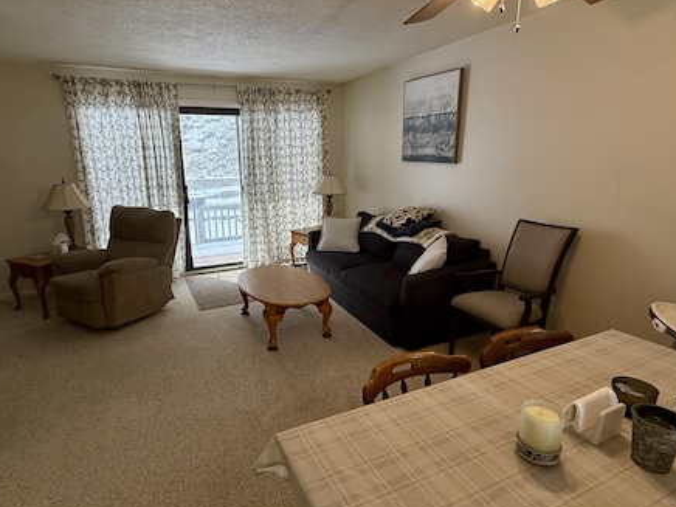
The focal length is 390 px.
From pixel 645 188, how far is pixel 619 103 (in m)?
0.55

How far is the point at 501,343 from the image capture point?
4.81 feet

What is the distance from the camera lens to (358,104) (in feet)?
16.4

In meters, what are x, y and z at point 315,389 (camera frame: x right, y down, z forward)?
(-0.15, 0.88, 2.49)

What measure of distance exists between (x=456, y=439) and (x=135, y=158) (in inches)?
176

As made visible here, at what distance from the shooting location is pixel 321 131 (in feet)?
17.2

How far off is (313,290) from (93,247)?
2742 millimetres

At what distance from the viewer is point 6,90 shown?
12.1 feet

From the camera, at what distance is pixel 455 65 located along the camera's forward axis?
11.5 ft

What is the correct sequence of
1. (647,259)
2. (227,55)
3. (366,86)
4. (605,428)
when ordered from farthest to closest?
(366,86) → (227,55) → (647,259) → (605,428)

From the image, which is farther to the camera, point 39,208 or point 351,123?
point 351,123

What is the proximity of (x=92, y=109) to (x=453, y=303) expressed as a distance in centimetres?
408

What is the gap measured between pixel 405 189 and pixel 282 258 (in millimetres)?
1979

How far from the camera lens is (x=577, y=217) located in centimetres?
274

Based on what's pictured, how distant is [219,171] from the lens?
16.3ft

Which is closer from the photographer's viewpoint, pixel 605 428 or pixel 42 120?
pixel 605 428

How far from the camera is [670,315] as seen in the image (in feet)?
6.23

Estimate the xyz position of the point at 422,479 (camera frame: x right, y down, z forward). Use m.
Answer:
(0.18, 0.48, 0.84)

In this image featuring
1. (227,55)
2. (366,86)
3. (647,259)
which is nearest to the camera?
(647,259)

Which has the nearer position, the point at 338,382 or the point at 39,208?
the point at 338,382

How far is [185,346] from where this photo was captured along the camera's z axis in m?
3.05

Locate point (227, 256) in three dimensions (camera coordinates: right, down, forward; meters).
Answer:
(-1.58, 0.05, 5.43)

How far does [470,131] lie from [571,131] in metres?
0.88
